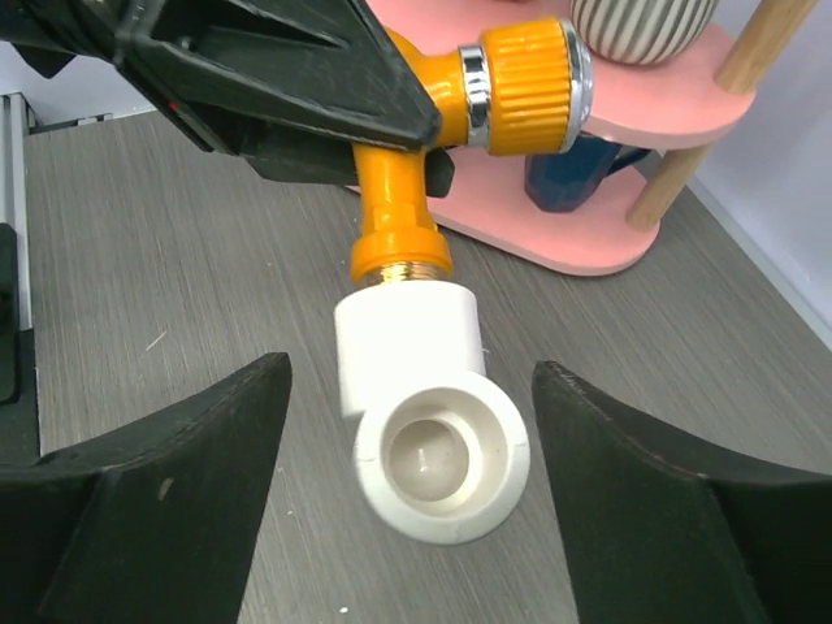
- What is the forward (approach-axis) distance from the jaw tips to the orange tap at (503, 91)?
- 5.5 cm.
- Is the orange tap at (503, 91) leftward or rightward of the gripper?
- Right.
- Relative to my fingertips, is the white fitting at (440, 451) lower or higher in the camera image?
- Lower.
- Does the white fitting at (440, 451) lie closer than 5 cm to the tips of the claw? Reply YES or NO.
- YES.
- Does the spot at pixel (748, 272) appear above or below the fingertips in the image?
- Above.
